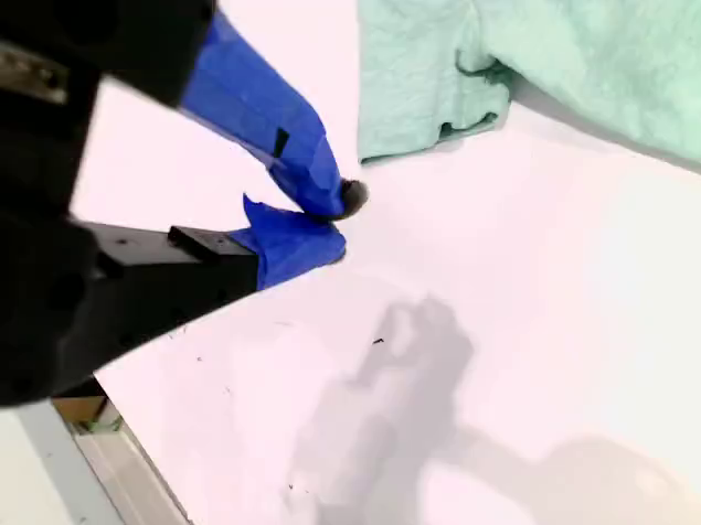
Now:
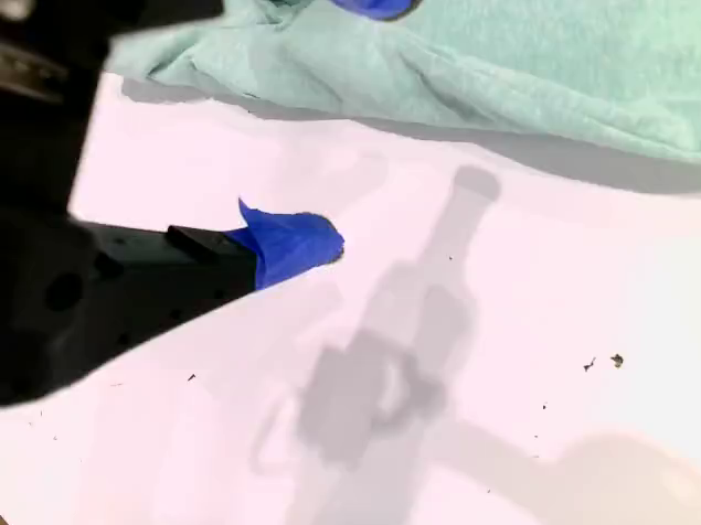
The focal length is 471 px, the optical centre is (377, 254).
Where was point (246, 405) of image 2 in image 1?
[488, 410]
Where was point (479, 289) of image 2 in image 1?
out of view
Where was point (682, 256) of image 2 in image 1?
out of view
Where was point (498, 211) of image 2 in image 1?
out of view
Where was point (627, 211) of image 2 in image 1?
out of view
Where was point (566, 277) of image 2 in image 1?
out of view
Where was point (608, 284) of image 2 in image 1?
out of view
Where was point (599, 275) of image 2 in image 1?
out of view
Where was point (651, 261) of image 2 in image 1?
out of view
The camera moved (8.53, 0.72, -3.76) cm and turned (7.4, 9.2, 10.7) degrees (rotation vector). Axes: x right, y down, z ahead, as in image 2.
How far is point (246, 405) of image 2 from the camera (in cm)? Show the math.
Same point in image 1: (488, 410)
Lens distortion: too large to triangulate
Depth: about 21.4 cm
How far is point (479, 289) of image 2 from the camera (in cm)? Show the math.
Same point in image 1: out of view, so can't triangulate
Depth: about 17.4 cm
